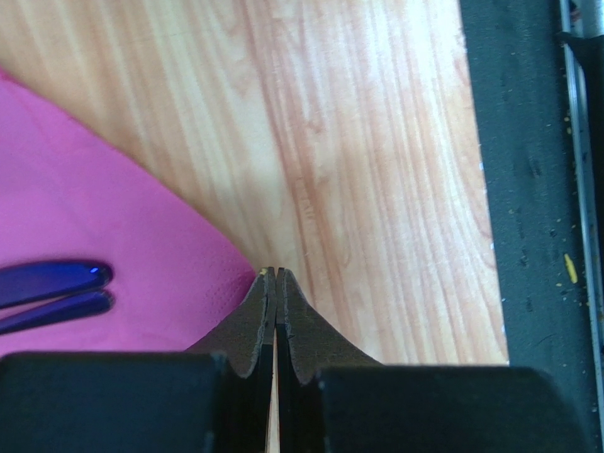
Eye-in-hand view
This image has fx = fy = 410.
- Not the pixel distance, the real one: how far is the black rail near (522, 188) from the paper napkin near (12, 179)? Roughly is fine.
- ~20 cm
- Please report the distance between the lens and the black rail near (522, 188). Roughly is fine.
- ~16 cm
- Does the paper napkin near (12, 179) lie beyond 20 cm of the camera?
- No
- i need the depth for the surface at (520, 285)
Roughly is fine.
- ~17 cm
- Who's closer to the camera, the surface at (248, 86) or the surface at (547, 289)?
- The surface at (248, 86)
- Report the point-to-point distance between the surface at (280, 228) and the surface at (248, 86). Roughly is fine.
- ~5 cm
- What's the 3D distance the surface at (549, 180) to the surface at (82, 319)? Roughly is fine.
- ~20 cm
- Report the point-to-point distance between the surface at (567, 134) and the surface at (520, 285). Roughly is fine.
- ~6 cm
